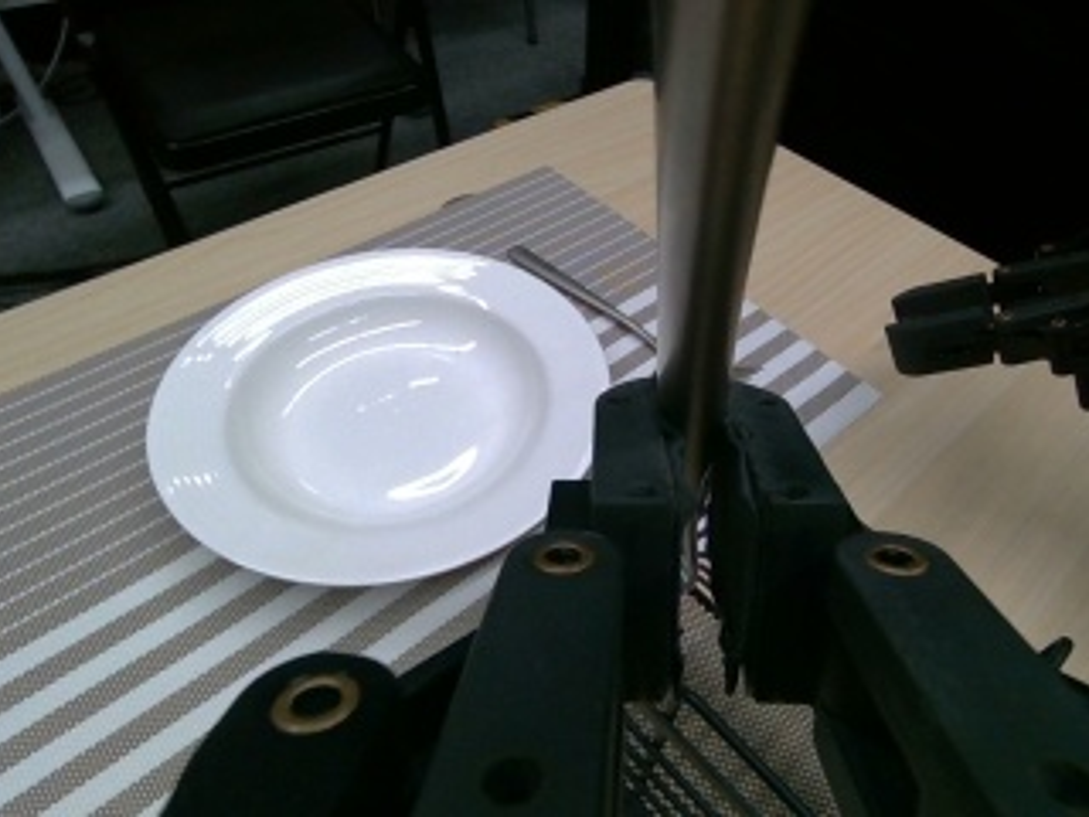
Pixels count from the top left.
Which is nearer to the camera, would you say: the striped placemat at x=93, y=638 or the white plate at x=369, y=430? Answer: striped placemat
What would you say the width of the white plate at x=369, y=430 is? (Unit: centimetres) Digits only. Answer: 20.4
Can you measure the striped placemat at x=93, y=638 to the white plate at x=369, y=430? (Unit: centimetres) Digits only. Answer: 14.0
